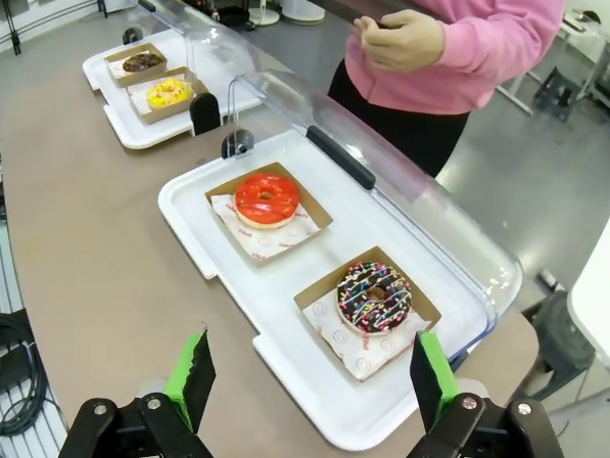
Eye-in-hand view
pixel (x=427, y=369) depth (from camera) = 11.7 cm
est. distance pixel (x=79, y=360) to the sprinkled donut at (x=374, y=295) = 38.6 cm
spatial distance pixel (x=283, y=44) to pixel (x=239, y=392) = 292.3 cm
